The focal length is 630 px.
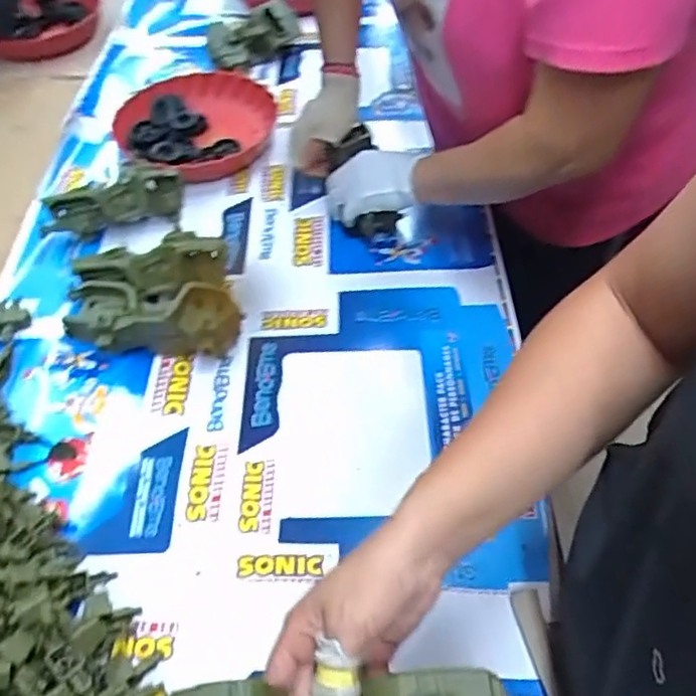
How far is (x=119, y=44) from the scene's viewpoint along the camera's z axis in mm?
1064

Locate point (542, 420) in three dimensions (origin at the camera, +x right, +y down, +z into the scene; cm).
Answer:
(11.2, 4.2, 36.1)

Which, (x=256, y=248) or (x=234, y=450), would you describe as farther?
(x=256, y=248)

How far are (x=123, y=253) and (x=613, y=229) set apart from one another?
22.57 inches

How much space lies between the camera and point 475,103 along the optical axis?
0.591 meters

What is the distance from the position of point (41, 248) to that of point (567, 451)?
0.688m

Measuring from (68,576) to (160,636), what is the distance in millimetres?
94

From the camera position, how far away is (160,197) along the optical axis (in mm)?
814

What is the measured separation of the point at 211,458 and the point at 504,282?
0.398m

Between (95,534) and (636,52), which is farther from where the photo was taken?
(95,534)

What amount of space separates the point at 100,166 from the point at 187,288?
1.202ft

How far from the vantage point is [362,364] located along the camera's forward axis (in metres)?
0.698

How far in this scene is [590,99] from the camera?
1.578ft

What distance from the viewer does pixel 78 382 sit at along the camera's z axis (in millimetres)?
678

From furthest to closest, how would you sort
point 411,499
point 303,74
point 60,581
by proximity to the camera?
point 303,74 → point 60,581 → point 411,499

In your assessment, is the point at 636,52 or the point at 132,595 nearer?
the point at 636,52

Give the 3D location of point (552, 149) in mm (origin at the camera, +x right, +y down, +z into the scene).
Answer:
(175, -170, 535)

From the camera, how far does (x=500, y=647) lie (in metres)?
0.507

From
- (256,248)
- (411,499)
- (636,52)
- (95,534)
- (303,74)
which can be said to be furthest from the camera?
(303,74)

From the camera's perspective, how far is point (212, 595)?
21.13 inches

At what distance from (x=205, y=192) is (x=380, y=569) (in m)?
0.672

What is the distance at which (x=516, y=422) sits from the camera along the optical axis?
0.363 metres

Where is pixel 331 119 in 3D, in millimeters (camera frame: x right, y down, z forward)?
(-22, -306, 837)
